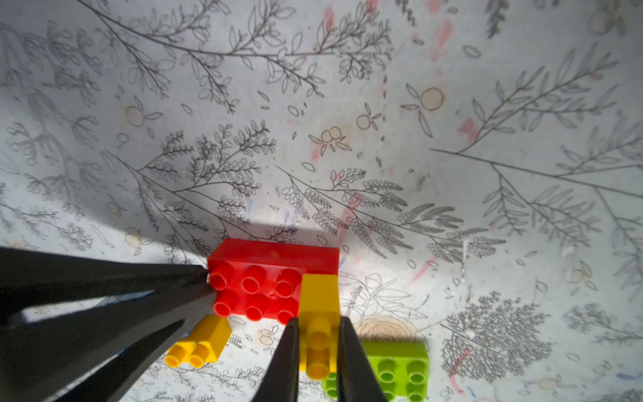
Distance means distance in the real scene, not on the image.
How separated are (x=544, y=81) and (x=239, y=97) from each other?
120 mm

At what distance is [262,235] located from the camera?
0.122 meters

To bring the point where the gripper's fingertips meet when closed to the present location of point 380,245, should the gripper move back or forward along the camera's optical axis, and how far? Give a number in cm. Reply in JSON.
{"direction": "forward", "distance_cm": 2.0}

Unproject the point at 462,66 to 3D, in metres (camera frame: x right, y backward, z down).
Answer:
(0.055, -0.085, -0.047)

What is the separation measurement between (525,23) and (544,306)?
0.123 metres

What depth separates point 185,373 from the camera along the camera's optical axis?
0.567ft

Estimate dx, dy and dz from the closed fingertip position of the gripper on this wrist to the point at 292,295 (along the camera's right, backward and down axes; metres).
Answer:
(-0.012, -0.007, -0.011)

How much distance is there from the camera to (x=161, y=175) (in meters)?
0.117

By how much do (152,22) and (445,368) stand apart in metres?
0.226

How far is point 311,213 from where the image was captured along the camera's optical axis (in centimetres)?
11.4

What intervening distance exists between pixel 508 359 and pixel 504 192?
0.099m

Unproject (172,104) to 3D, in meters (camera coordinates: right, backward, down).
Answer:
(-0.067, -0.104, -0.042)

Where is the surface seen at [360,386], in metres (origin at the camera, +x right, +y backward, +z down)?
(0.012, -0.061, 0.047)

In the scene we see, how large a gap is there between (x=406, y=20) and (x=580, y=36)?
0.060m

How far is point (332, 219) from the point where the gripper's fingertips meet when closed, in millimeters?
46

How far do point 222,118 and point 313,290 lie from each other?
8.2cm

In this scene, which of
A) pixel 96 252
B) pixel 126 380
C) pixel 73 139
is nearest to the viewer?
pixel 126 380

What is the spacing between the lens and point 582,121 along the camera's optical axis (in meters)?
0.086

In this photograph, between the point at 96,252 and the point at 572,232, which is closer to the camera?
the point at 572,232

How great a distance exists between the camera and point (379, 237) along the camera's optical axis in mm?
114

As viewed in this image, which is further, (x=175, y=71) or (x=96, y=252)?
(x=96, y=252)

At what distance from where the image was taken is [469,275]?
4.51 inches

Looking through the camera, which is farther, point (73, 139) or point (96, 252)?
point (96, 252)

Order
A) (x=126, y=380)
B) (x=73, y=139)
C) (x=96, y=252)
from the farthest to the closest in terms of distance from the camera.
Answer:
1. (x=96, y=252)
2. (x=73, y=139)
3. (x=126, y=380)

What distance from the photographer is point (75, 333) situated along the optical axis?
6.5 centimetres

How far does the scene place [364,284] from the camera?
12.5 cm

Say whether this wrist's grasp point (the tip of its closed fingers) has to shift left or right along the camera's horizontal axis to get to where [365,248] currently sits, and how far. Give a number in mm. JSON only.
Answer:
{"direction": "right", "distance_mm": 24}
